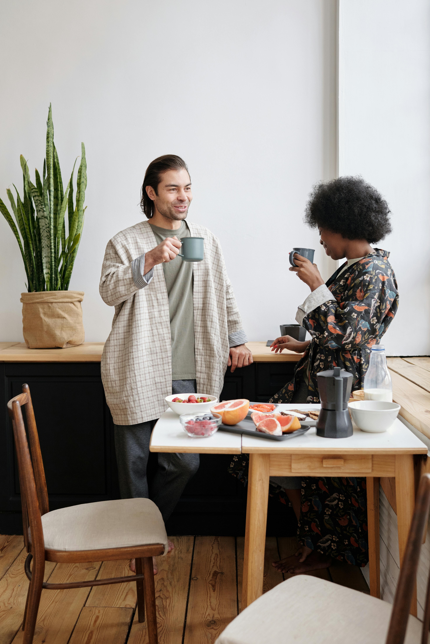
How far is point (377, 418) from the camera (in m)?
1.515
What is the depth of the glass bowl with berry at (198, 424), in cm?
146.4
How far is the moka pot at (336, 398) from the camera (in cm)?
147.7
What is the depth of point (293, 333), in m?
2.566
